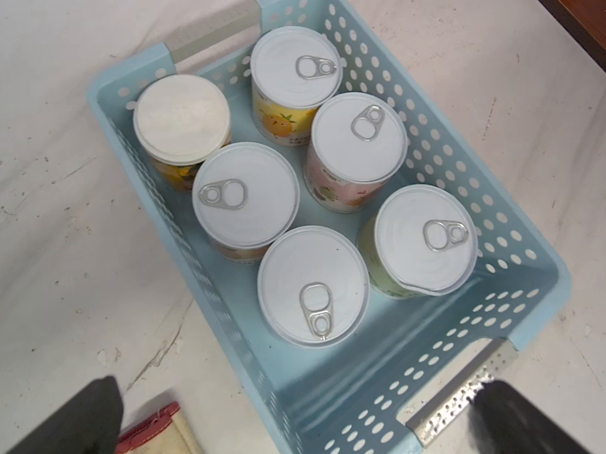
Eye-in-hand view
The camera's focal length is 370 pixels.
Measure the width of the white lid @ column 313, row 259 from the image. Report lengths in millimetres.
75 mm.
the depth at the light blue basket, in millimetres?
281 mm.
